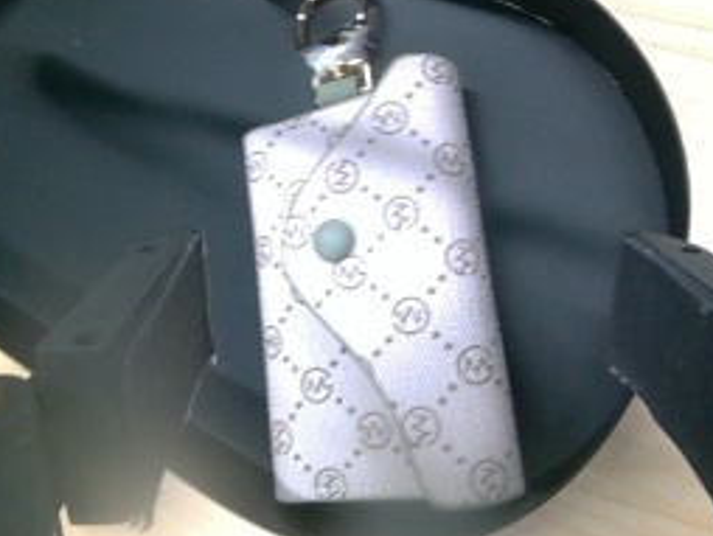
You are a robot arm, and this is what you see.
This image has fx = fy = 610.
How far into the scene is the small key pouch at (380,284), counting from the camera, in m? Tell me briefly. The small key pouch at (380,284) sits 0.142 m from the camera.
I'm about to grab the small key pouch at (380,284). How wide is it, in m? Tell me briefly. Width-wise, the small key pouch at (380,284) comes in at 0.059 m.
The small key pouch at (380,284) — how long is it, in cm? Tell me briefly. Measured end to end, the small key pouch at (380,284) is approximately 9.8 cm.
